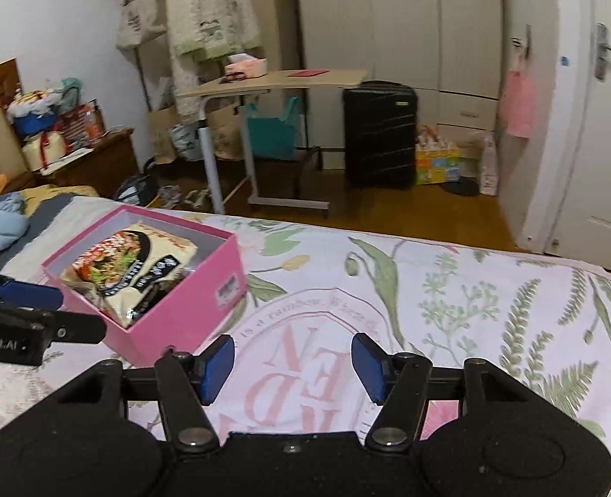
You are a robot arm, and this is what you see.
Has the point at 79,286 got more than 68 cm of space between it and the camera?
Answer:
no
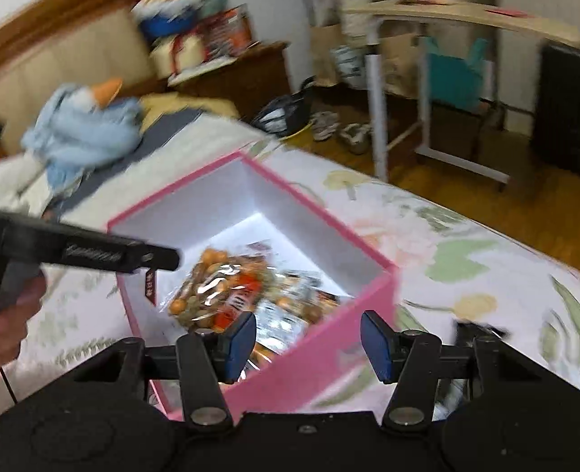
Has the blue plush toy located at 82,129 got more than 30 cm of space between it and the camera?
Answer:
yes
